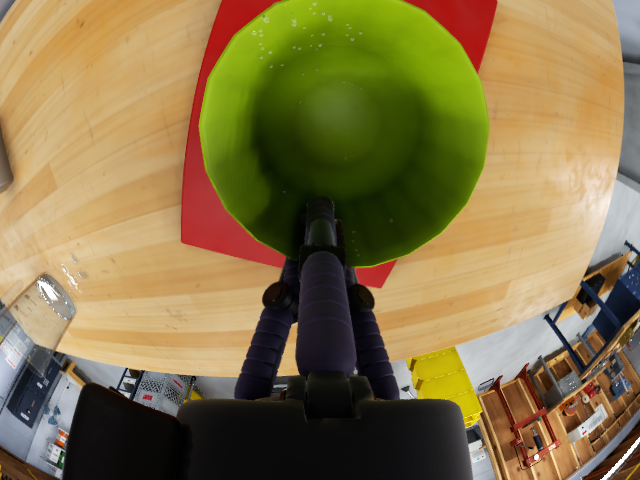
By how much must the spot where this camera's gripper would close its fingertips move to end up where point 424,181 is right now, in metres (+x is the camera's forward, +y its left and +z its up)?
(-0.006, -0.057, 0.028)

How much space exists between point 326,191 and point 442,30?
111mm

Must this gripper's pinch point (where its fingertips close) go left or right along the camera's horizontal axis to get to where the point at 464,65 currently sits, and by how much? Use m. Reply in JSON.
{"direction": "right", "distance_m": 0.057}

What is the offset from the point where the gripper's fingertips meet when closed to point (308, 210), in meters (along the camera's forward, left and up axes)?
(-0.009, 0.005, 0.011)

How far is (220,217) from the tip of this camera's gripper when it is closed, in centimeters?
10.5

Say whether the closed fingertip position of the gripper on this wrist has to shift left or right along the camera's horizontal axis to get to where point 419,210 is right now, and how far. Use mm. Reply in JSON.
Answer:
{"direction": "right", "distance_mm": 51}

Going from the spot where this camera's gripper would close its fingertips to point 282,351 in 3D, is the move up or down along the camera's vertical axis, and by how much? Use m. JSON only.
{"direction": "down", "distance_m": 0.048}

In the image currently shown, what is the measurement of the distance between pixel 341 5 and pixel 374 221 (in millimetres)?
107

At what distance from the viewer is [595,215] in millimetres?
219

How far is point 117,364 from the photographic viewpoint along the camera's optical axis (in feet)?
1.209

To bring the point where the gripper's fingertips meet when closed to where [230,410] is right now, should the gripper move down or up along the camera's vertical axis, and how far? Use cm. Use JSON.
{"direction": "down", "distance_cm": 3.3}

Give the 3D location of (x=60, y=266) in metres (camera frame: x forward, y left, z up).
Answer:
(0.234, 0.398, -0.041)

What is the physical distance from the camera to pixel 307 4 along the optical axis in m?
0.062

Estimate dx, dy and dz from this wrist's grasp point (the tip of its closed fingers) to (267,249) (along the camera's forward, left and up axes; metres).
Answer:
(0.082, 0.045, -0.012)

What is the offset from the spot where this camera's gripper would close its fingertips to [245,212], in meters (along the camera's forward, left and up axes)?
(-0.026, 0.032, 0.008)

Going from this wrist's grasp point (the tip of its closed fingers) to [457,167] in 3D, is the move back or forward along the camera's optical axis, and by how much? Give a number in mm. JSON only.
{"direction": "back", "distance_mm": 27}

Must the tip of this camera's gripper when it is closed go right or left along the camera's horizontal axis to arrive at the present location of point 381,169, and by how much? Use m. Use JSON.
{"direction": "right", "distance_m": 0.039}

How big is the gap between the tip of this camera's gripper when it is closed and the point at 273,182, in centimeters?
3.8

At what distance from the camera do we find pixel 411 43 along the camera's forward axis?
0.082 m

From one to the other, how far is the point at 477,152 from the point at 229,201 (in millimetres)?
109
